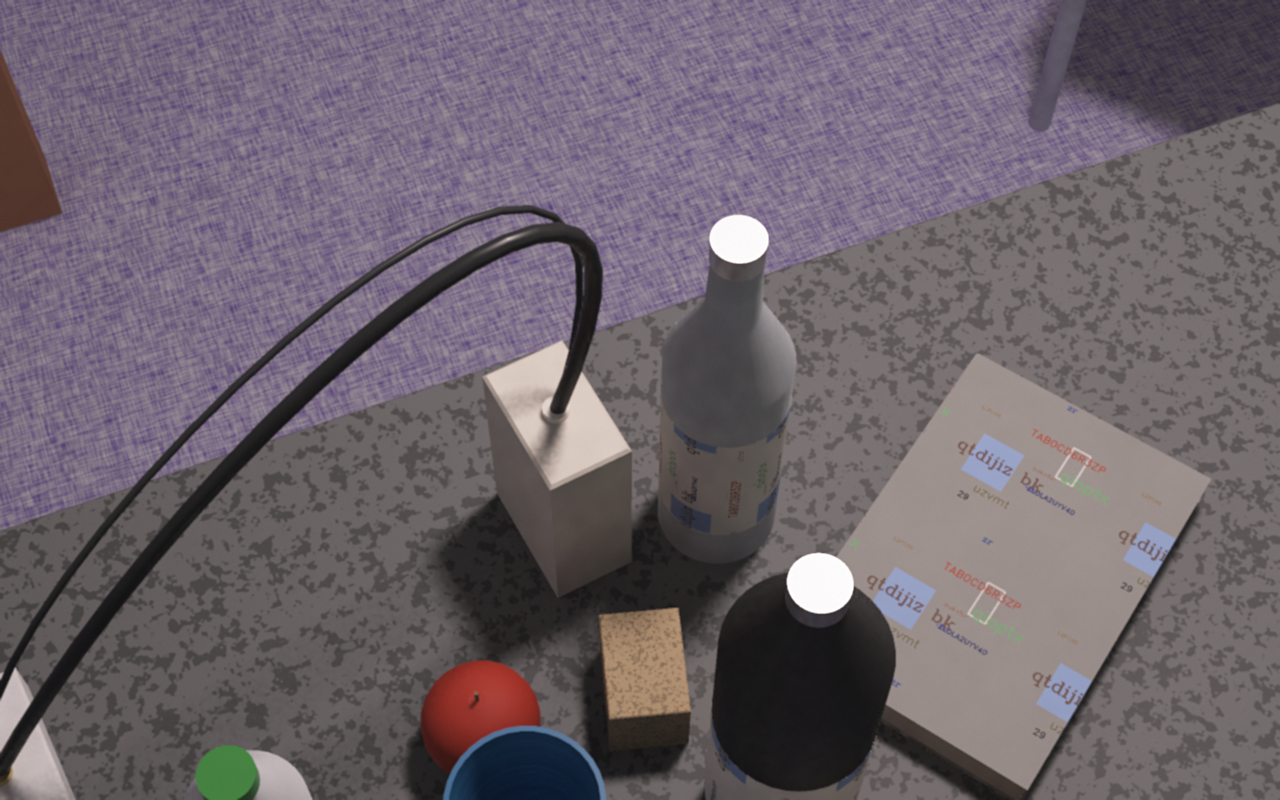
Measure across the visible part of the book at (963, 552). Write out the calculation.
Actual size ≈ 17.0 cm
Edge pixels: (875, 500), (1115, 642)
Size in the image = sqrt((1115 - 875)^2 + (642 - 500)^2) = 279 px
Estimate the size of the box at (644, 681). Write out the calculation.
Actual size ≈ 8.1 cm
Edge pixels: (638, 611), (651, 746)
Size in the image = sqrt((651 - 638)^2 + (746 - 611)^2) = 136 px
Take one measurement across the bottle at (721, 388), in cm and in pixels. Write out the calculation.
Actual size ≈ 7.3 cm
Edge pixels: (661, 386), (791, 391)
Size in the image = sqrt((791 - 661)^2 + (391 - 386)^2) = 130 px
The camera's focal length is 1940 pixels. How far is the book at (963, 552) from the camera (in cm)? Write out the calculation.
Depth = focal length * actual size / size in the image = 1940 * 17.0 / 279 = 118.2 cm
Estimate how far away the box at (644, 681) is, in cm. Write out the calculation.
Depth = focal length * actual size / size in the image = 1940 * 8.1 / 136 = 115.5 cm
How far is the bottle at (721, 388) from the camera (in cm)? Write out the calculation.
Depth = focal length * actual size / size in the image = 1940 * 7.3 / 130 = 108.9 cm
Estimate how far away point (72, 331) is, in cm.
228.5
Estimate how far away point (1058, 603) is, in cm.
119.5
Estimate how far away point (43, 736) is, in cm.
114.2
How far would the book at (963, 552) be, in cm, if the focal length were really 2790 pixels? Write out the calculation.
Depth = focal length * actual size / size in the image = 2790 * 17.0 / 279 = 170.0 cm
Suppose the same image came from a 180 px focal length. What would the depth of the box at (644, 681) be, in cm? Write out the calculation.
Depth = focal length * actual size / size in the image = 180 * 8.1 / 136 = 10.7 cm
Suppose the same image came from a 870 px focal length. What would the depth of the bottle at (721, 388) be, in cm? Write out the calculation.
Depth = focal length * actual size / size in the image = 870 * 7.3 / 130 = 48.9 cm
